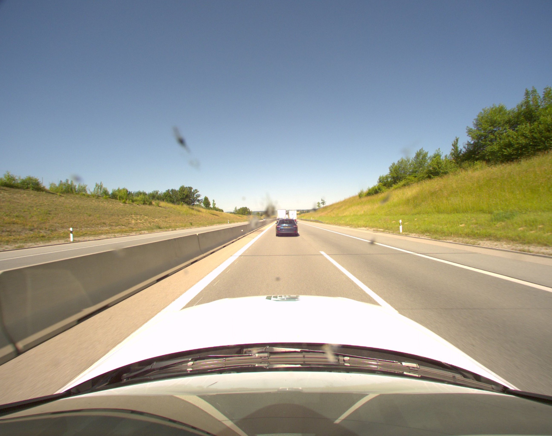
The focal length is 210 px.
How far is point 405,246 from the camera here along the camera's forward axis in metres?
10.1

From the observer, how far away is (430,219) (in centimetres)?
1746

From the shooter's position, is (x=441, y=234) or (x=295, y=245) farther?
(x=441, y=234)

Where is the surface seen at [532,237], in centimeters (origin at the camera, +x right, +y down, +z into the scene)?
(1121, 91, 916)

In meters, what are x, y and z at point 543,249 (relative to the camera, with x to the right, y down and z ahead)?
(10.19, 1.25, 7.99)

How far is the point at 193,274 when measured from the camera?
223 inches

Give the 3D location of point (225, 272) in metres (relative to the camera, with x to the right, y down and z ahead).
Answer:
(-1.51, 1.54, 5.78)

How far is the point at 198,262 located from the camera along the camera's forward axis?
24.0 feet

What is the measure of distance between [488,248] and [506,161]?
54.0ft

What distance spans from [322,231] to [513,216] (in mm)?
13211

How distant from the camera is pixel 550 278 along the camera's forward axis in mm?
4853

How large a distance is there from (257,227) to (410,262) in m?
23.2

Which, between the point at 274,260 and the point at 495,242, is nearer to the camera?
the point at 274,260

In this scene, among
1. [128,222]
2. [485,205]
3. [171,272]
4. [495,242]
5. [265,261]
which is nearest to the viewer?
[171,272]

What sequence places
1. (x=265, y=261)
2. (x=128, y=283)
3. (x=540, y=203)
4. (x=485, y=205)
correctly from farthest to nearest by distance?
1. (x=485, y=205)
2. (x=540, y=203)
3. (x=265, y=261)
4. (x=128, y=283)

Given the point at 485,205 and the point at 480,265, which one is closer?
the point at 480,265

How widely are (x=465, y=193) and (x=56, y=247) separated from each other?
97.8 feet

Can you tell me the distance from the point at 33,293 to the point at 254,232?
19829 mm

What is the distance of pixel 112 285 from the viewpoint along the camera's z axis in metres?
4.08

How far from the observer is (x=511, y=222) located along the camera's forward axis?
36.8 feet

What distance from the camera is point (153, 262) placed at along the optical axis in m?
5.48

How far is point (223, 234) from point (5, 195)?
83.2ft

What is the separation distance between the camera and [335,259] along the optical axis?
23.8 ft
